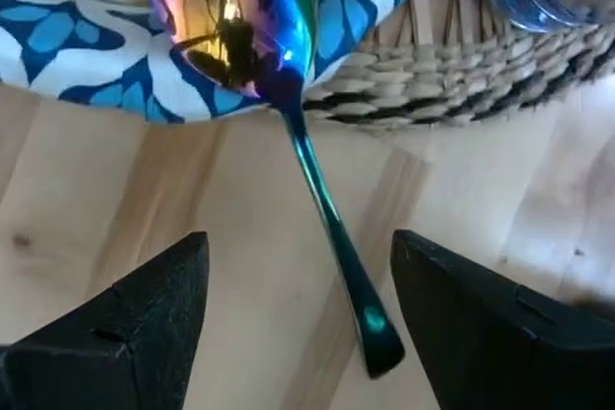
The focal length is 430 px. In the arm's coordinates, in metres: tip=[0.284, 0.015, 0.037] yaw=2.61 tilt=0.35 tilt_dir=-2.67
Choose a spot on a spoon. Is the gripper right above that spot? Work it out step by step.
Spoon: pixel (300, 147)
Spot straight below the gripper: (275, 227)
Gap right in the image ≈ 0.008 m
Gap up in the image ≈ 0.028 m
Image right, in the arm's axes = (cos(yaw), sin(yaw)) = (cos(2.61), sin(2.61)) = (-0.862, 0.507)
Image up, in the arm's axes = (-sin(yaw), cos(yaw)) = (-0.507, -0.862)
Move = gap right × image right + gap up × image up = 0.008 × (-0.862, 0.507) + 0.028 × (-0.507, -0.862) = (-0.021, -0.020) m
New position = tip + move = (0.284, 0.015) + (-0.021, -0.020) = (0.263, -0.005) m
Distance to move = √((-0.021)² + (-0.020)²) = 0.029 m
Lined up (within 0.02 m)? 0.029 ≥ 0.02, so no
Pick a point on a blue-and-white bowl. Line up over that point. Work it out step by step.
Blue-and-white bowl: pixel (20, 42)
Spot straight below the gripper: (275, 227)
Gap right in the image ≈ -0.068 m
Gap up in the image ≈ 0.051 m
Image right, in the arm's axes = (cos(yaw), sin(yaw)) = (cos(2.61), sin(2.61)) = (-0.862, 0.507)
Image up, in the arm's axes = (-sin(yaw), cos(yaw)) = (-0.507, -0.862)
Move = gap right × image right + gap up × image up = -0.068 × (-0.862, 0.507) + 0.051 × (-0.507, -0.862) = (0.033, -0.078) m
New position = tip + move = (0.284, 0.015) + (0.033, -0.078) = (0.317, -0.063) m
Distance to move = √(0.033² + (-0.078)²) = 0.085 m
Lined up before the move (within 0.02 m)? 0.085 ≥ 0.02, so no
